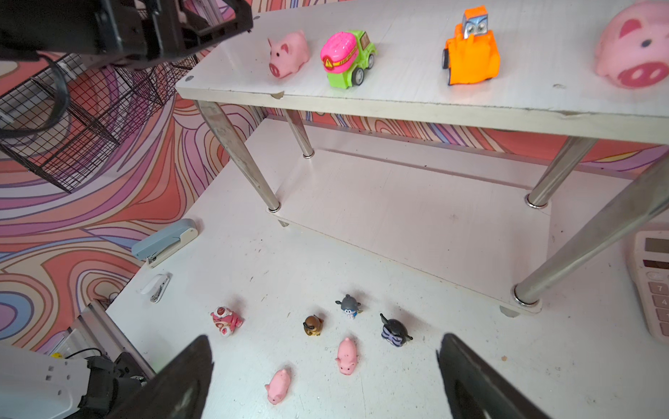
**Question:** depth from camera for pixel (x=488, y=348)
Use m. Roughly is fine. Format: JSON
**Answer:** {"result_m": 0.39}

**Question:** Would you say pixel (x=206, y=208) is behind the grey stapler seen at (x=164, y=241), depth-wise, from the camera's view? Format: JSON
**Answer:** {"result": true}

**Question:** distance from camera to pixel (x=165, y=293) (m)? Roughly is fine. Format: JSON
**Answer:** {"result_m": 0.56}

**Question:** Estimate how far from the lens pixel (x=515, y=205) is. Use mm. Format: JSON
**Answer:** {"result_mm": 434}

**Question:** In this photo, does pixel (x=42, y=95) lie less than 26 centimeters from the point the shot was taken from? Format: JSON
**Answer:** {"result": false}

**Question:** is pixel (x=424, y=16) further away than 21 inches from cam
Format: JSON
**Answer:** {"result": false}

